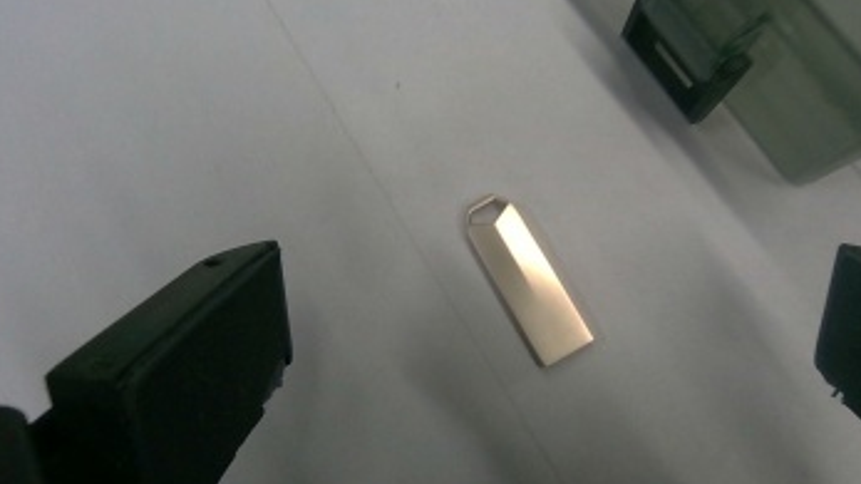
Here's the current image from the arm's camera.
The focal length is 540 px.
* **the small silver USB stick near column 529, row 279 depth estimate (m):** 0.12
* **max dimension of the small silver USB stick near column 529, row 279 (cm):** 4
